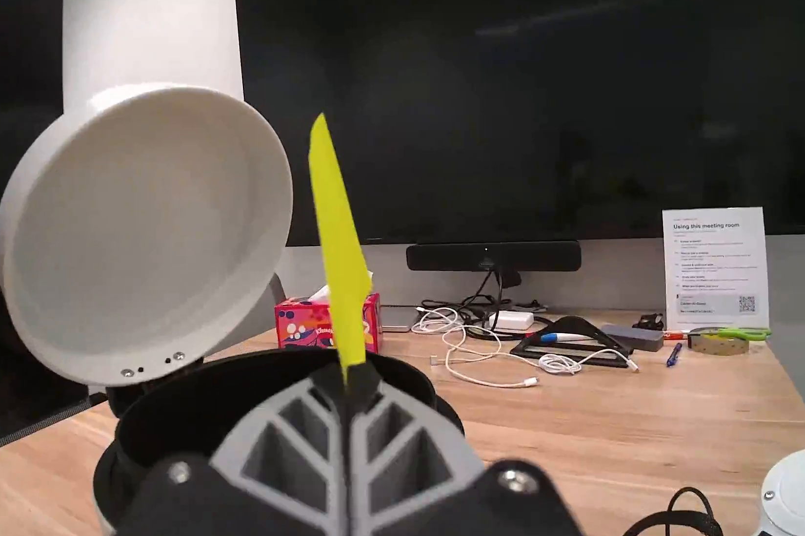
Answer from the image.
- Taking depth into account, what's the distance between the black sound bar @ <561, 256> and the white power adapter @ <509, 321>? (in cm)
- 21.0 cm
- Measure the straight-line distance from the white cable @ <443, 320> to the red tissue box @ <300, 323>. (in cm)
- 40.0 cm
